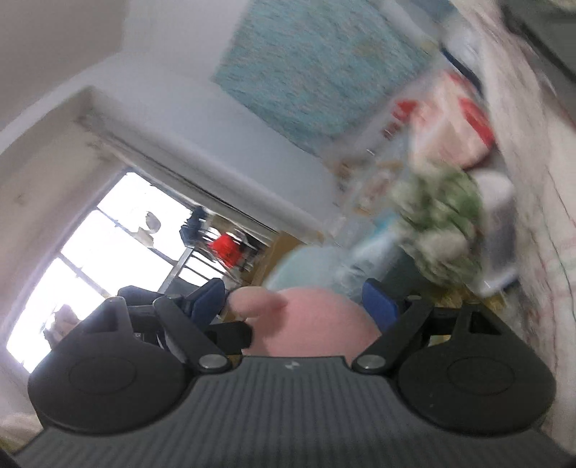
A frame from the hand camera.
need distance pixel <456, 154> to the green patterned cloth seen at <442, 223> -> About 0.15 m apart.
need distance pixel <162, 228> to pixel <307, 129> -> About 1.98 m apart.
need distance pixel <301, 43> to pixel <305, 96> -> About 0.41 m apart.
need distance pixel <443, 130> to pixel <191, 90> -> About 2.25 m apart.
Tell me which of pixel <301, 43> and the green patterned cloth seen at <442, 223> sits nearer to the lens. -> Closer: the green patterned cloth seen at <442, 223>
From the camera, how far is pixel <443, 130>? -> 0.24 m.
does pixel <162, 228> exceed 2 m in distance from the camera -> Yes.
